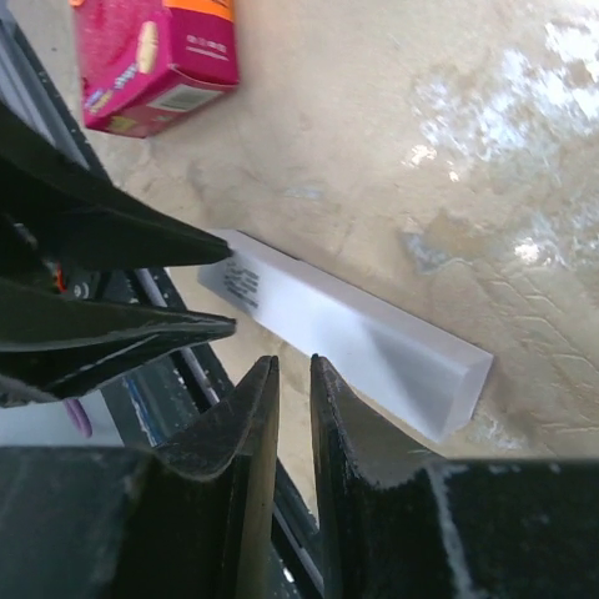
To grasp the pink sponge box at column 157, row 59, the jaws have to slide left.
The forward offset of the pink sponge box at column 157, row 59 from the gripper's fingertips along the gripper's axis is 15.5 centimeters.
